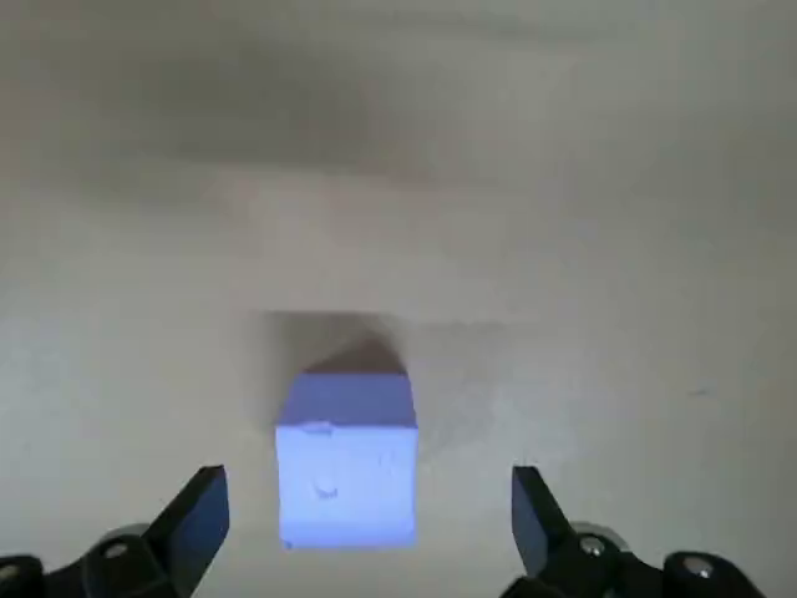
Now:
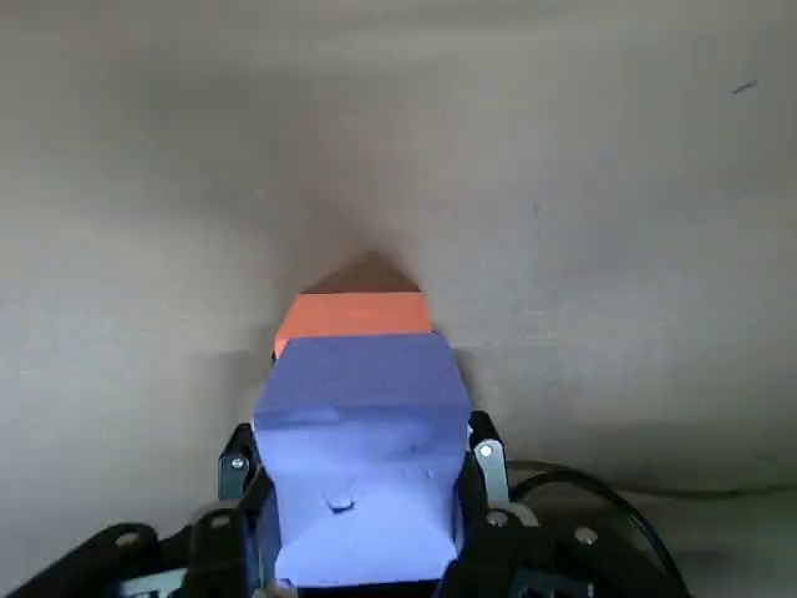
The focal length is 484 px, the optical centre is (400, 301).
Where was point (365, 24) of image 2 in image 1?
[405, 314]
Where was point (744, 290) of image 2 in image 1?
[688, 542]
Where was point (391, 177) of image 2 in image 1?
hidden
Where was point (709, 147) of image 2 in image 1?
[668, 432]
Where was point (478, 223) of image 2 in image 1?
[475, 470]
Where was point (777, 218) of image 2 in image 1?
[718, 490]
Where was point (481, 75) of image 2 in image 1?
[493, 361]
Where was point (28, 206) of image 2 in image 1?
[87, 413]
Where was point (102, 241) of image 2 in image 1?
[147, 448]
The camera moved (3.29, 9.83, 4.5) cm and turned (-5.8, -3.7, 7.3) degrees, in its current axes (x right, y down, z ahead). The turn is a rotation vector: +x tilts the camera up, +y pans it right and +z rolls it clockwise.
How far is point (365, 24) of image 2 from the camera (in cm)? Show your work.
Match in image 1: (405, 314)
Lens distortion: small
Without the rotation = (405, 314) rotated by (5.8, 3.7, -7.3) degrees = (435, 262)
Shift in y = 262 - 24 = 238 px
Pixels from centre = 262 - 301 = -39 px
Depth = (focal length × move down - pixels from centre × move ahead) / shift = (484 × 9.83 - (-39) × 4.5) / 238 = (4757.72 - (-175.5)) / 238 = 4933.22 / 238 = 20.7 cm
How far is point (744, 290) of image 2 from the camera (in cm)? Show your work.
Match in image 1: (688, 542)
Lens distortion: small
Without the rotation = (688, 542) rotated by (5.8, 3.7, -7.3) degrees = (745, 453)
Shift in y = 453 - 290 = 163 px
Pixels from centre = 453 - 301 = 152 px
Depth = (focal length × move down - pixels from centre × move ahead) / shift = (484 × 9.83 - 152 × 4.5) / 163 = (4757.72 - 684) / 163 = 4073.72 / 163 = 25.0 cm
